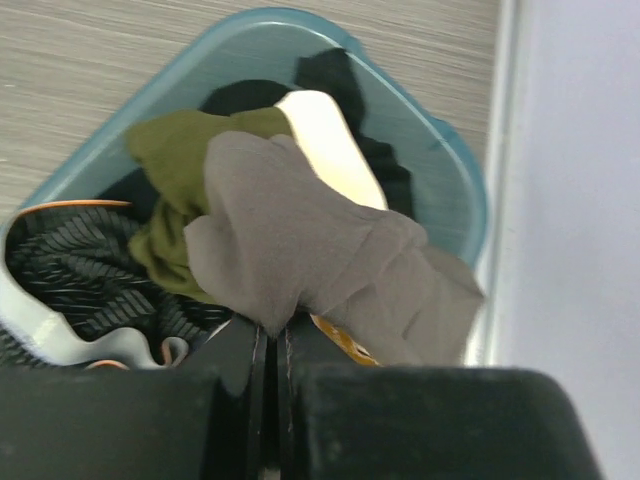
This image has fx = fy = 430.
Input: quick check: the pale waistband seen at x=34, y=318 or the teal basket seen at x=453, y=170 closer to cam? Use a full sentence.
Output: In this photo, of the pale waistband seen at x=34, y=318 and the teal basket seen at x=453, y=170, the one closer to the camera is the pale waistband.
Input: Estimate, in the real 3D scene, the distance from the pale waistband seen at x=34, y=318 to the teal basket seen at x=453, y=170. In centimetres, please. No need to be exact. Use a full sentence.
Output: As the crow flies, the pale waistband seen at x=34, y=318 to the teal basket seen at x=453, y=170 is 29 cm.
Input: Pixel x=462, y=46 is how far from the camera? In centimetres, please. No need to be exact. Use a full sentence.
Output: Measured from the camera, pixel x=462, y=46 is 43 cm away.
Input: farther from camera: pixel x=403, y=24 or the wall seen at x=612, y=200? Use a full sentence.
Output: Between pixel x=403, y=24 and the wall seen at x=612, y=200, the object deeper in the scene is pixel x=403, y=24.
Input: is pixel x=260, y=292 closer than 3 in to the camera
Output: No
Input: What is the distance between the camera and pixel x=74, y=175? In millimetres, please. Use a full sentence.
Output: The camera is separated from pixel x=74, y=175 by 265 mm.
